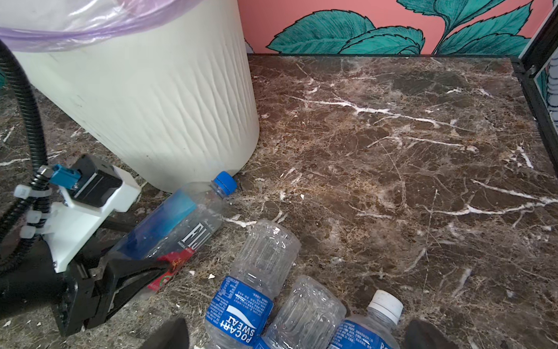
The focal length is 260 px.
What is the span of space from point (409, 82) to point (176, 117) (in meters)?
0.419

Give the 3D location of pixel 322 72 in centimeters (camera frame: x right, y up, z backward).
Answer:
(9.0, 19.3, -53.4)

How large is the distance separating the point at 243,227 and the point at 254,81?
0.996 feet

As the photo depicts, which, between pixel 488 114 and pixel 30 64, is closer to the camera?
pixel 30 64

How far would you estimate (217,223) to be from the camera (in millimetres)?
371

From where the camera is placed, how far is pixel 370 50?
1.880ft

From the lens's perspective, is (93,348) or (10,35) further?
(93,348)

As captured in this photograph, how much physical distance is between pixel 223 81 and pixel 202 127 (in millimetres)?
57

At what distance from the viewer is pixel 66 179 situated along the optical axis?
8.54 inches

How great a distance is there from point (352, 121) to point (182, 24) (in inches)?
11.94

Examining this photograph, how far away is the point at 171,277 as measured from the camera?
34.4 centimetres

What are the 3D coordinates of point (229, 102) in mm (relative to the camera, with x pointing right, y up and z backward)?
(-62, 85, -340)

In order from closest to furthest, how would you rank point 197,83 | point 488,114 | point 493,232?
point 197,83, point 493,232, point 488,114

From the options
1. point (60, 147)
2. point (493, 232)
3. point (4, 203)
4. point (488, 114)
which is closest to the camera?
point (493, 232)

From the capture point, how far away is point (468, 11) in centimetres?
48.0

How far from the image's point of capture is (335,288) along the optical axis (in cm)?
31.5

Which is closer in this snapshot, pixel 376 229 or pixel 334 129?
pixel 376 229

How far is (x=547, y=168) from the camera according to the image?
1.163 feet

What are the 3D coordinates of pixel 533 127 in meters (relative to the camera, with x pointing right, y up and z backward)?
(0.407, 0.070, -0.394)

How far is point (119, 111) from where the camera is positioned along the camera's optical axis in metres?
0.269

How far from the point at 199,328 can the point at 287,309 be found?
127mm

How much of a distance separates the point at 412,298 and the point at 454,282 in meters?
0.056

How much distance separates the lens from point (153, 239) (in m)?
0.324
